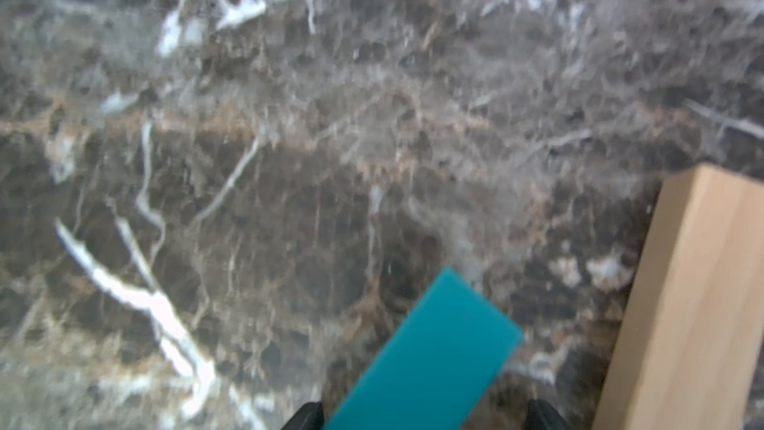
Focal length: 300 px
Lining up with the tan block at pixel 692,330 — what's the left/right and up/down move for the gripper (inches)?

That's 3.0 inches to the right and 1.1 inches up.

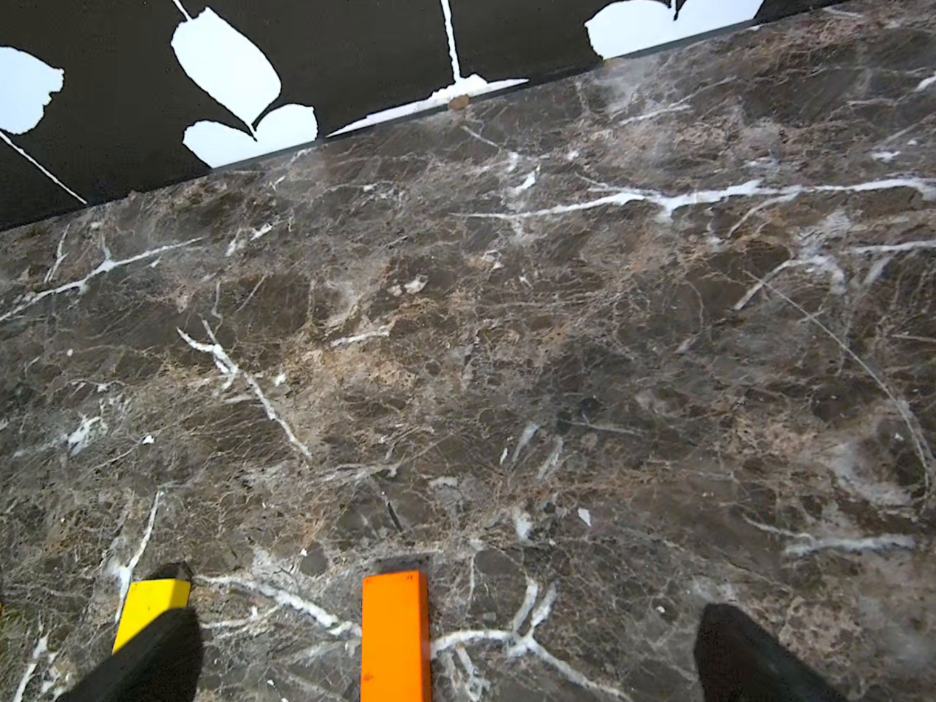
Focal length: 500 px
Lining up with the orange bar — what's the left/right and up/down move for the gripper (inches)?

That's 0.9 inches to the left and 5.2 inches down.

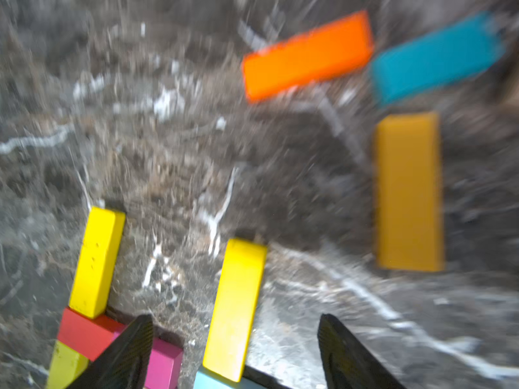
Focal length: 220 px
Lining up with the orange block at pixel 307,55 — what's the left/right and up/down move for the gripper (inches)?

That's 2.1 inches to the right and 4.1 inches up.

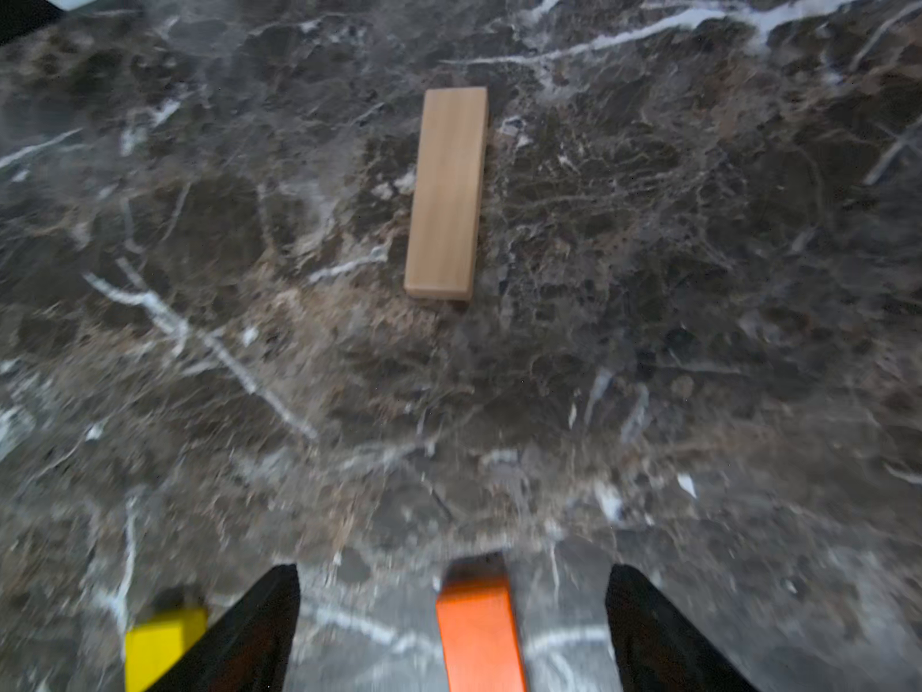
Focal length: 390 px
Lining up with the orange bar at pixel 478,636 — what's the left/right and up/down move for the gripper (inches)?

That's 0.4 inches to the right and 2.7 inches down.

